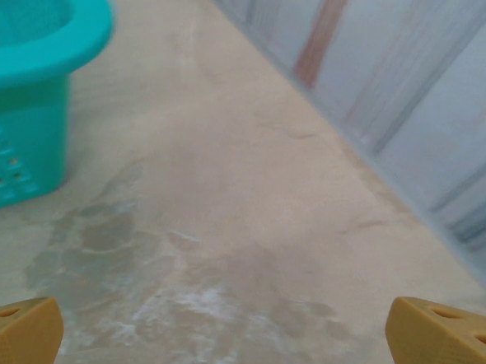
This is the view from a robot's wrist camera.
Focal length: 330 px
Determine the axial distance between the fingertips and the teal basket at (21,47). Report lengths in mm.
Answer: 32 mm
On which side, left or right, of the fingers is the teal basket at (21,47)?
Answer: left
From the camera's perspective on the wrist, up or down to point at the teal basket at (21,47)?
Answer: up
